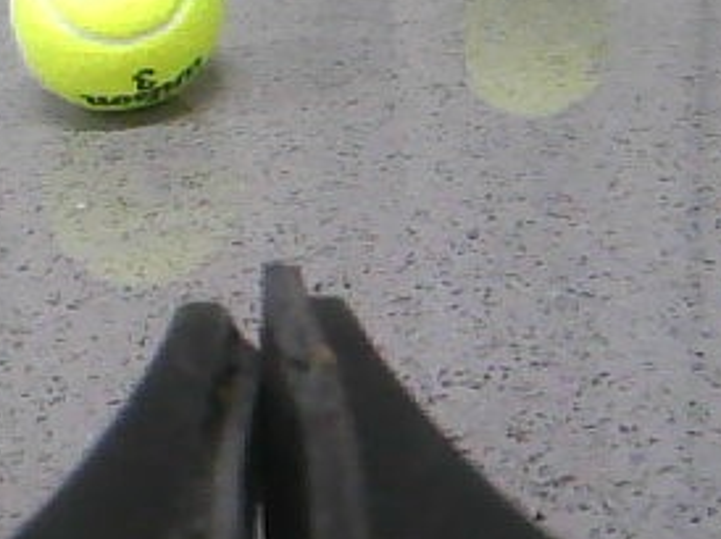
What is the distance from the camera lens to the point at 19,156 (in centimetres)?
40.5

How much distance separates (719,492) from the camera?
246 mm

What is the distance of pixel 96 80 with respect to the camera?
40.2 cm

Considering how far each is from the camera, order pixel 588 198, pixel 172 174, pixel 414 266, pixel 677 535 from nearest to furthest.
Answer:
pixel 677 535
pixel 414 266
pixel 588 198
pixel 172 174

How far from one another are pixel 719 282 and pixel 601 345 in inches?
1.51

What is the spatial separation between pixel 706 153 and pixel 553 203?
5.1cm

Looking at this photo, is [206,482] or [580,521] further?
[580,521]

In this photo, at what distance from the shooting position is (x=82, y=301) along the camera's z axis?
0.322m

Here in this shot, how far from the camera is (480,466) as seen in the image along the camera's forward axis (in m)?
0.256

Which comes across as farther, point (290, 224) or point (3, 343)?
point (290, 224)

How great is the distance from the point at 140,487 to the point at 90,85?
0.333 metres

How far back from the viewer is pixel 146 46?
39.6 centimetres

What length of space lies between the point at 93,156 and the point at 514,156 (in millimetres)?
131

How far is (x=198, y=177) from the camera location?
381 mm

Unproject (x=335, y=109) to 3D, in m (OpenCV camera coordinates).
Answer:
(-0.008, -0.052, 0.418)

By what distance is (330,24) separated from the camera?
49.2cm

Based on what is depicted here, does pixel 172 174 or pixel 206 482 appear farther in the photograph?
pixel 172 174

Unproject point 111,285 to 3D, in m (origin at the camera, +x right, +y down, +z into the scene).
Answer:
(-0.063, 0.004, 0.327)

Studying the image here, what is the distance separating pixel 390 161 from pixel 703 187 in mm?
87

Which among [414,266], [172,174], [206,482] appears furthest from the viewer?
[172,174]

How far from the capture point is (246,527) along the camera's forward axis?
10.0 centimetres

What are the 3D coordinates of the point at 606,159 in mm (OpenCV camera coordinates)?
(69, -31, 368)

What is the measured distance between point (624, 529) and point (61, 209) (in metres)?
0.195
